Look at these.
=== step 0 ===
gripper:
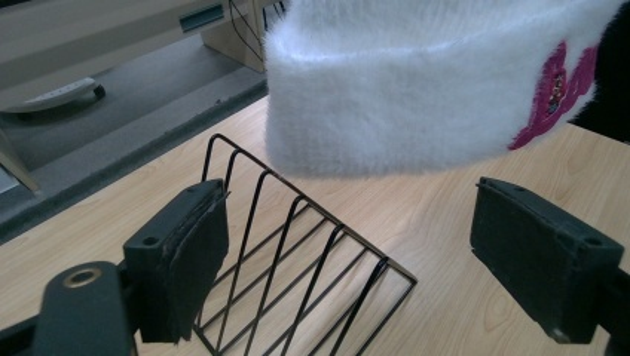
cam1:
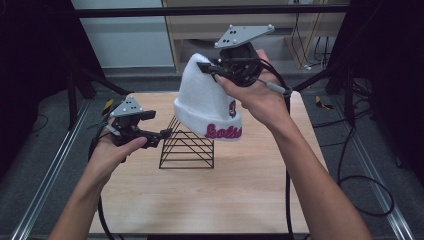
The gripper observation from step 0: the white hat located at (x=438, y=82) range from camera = 0.130 m
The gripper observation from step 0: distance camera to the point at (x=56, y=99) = 1.462 m
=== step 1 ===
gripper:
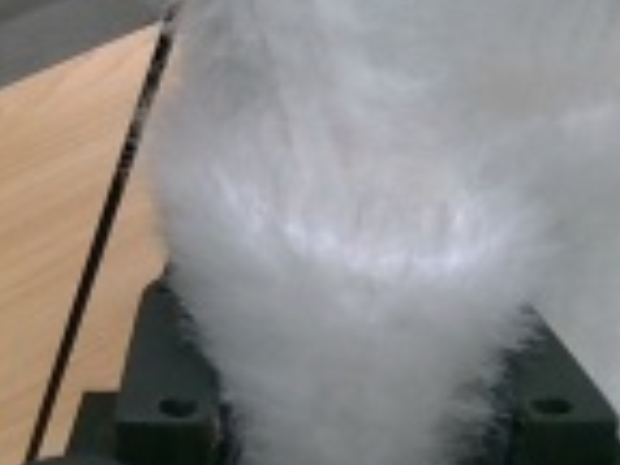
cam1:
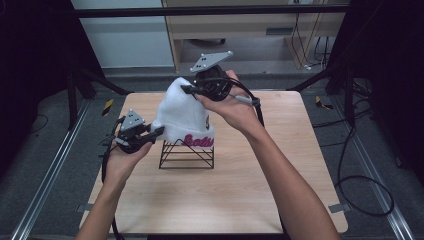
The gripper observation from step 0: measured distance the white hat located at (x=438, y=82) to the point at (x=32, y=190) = 1.538 m
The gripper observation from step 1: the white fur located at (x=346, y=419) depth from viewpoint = 0.081 m
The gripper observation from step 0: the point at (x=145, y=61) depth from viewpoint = 1.866 m
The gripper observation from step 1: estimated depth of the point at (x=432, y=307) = 0.082 m
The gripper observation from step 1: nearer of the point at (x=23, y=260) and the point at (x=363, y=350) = the point at (x=363, y=350)
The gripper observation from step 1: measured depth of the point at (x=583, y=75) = 0.097 m
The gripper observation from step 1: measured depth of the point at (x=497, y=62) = 0.092 m
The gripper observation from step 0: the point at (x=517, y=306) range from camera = 0.323 m
